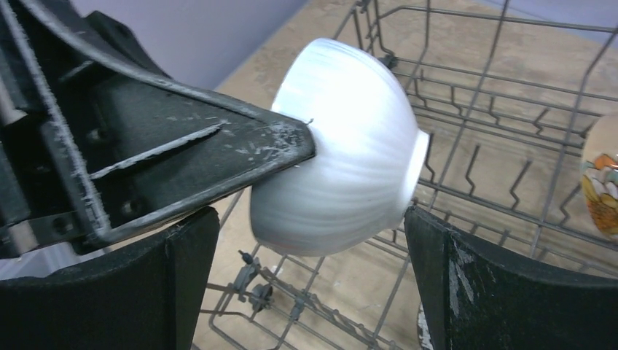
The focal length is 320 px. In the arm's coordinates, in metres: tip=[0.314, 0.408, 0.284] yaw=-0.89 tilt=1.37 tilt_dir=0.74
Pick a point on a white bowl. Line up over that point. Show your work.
White bowl: pixel (337, 198)
Where the gripper would land: (311, 212)
Gap right in the image ≈ 0.017 m
Gap up in the image ≈ -0.003 m
Image right, in the arm's axes = (cos(yaw), sin(yaw)) = (cos(-0.89), sin(-0.89)) = (0.629, -0.777)
Image up, in the arm's axes = (-sin(yaw), cos(yaw)) = (0.777, 0.629)
Move = gap right × image right + gap up × image up = 0.017 × (0.629, -0.777) + (-0.003) × (0.777, 0.629) = (0.008, -0.015) m
Target = tip + move = (0.314, 0.408) + (0.008, -0.015) = (0.322, 0.393) m
Distance to move = √(0.008² + (-0.015)²) = 0.017 m
Lined up already (within 0.02 m)? 0.017 < 0.02, so yes
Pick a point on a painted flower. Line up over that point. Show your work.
Painted flower: pixel (599, 179)
Where the gripper would land: (311, 212)
Gap right in the image ≈ 0.197 m
Gap up in the image ≈ 0.060 m
Image right, in the arm's axes = (cos(yaw), sin(yaw)) = (cos(-0.89), sin(-0.89)) = (0.629, -0.777)
Image up, in the arm's axes = (-sin(yaw), cos(yaw)) = (0.777, 0.629)
Move = gap right × image right + gap up × image up = 0.197 × (0.629, -0.777) + 0.060 × (0.777, 0.629) = (0.171, -0.115) m
Target = tip + move = (0.314, 0.408) + (0.171, -0.115) = (0.485, 0.293) m
Distance to move = √(0.171² + (-0.115)²) = 0.206 m
Lined up already (within 0.02 m)? 0.206 ≥ 0.02, so no
